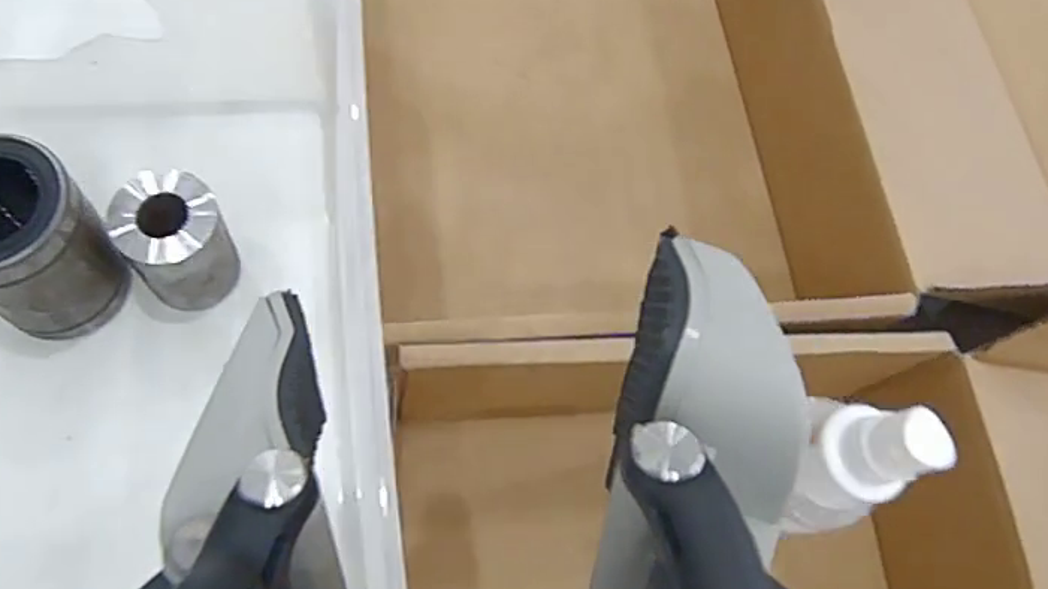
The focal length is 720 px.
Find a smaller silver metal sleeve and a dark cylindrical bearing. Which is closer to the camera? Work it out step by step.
Smaller silver metal sleeve: at (171, 242), depth ≈ 25.4 cm
Dark cylindrical bearing: at (2, 254), depth ≈ 22.5 cm
Depths: 22.5 < 25.4
Closer: dark cylindrical bearing
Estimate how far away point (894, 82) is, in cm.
33.1
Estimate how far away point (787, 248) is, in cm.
34.9
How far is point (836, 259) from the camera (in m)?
0.316
